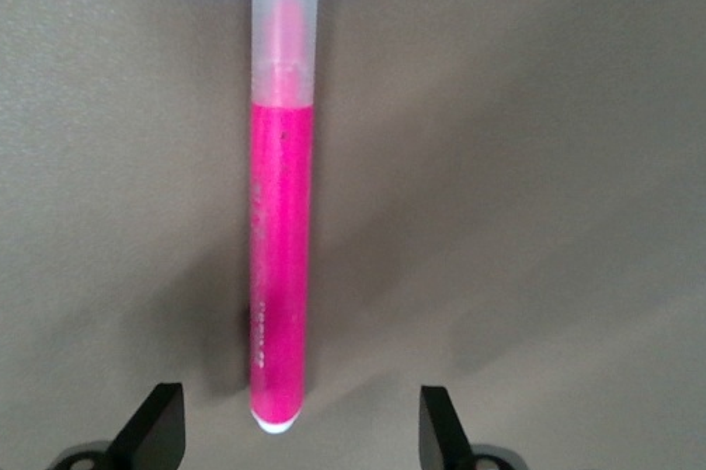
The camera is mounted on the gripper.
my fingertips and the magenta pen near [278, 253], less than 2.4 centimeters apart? No.
